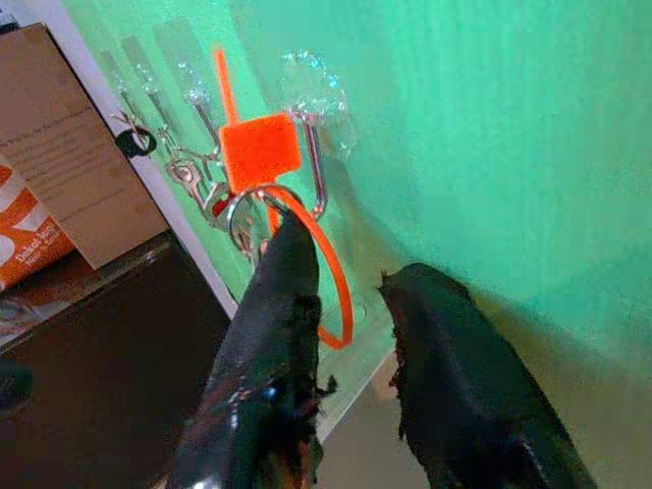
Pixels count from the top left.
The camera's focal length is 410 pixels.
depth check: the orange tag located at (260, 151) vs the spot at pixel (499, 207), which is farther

orange tag located at (260, 151)

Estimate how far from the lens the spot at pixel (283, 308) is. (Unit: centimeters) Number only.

7.1

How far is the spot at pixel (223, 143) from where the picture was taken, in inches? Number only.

3.8

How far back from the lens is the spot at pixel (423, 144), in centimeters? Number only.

7.7

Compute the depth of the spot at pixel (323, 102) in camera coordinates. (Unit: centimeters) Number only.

9.2

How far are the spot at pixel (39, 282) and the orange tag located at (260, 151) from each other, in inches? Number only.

36.1

